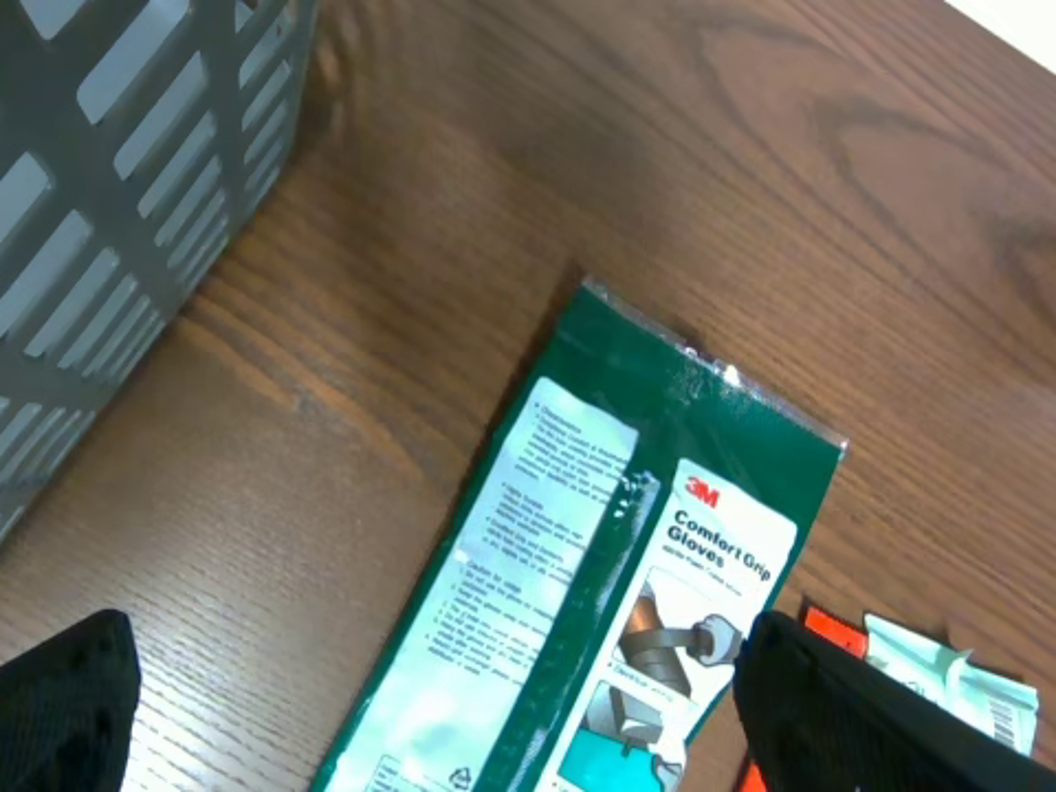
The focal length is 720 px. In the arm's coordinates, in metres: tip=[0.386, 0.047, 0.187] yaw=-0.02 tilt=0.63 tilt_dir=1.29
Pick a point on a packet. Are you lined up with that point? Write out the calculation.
Packet: at (614, 557)
Going straight down, the gripper lands at: (341, 552)
Gap right in the image ≈ 0.106 m
Gap up in the image ≈ -0.001 m
Image right, in the arm's axes = (cos(yaw), sin(yaw)) = (cos(-0.02), sin(-0.02)) = (1.000, -0.020)
Image up, in the arm's axes = (-sin(yaw), cos(yaw)) = (0.020, 1.000)
Move = gap right · image right + gap up · image up = 0.106 · (1.000, -0.020) + (-0.001) · (0.020, 1.000) = (0.106, -0.003) m
New position = tip + move = (0.386, 0.047) + (0.106, -0.003) = (0.492, 0.044) m
Distance to move = √(0.106² + (-0.003)²) = 0.106 m
Lined up (within 0.02 m)? 0.106 ≥ 0.02, so no
